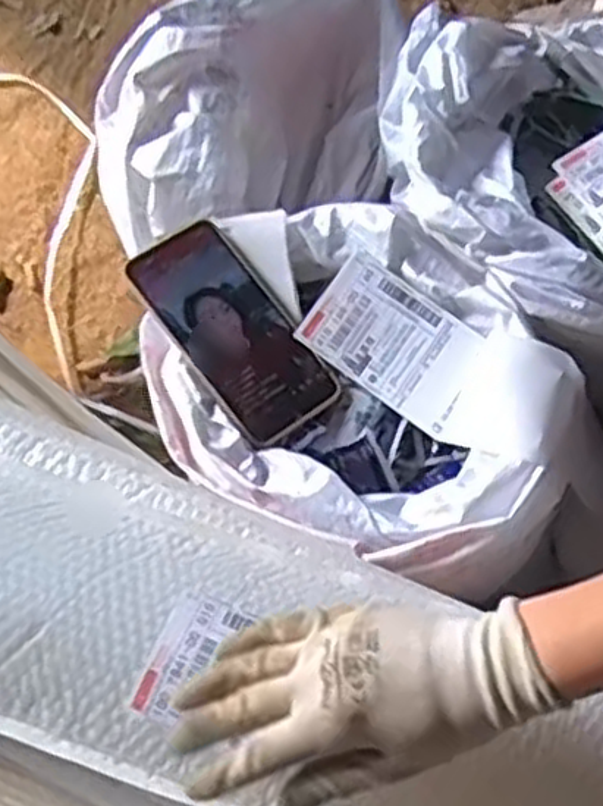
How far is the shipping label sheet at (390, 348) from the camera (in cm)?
68.2
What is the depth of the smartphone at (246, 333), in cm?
68.1
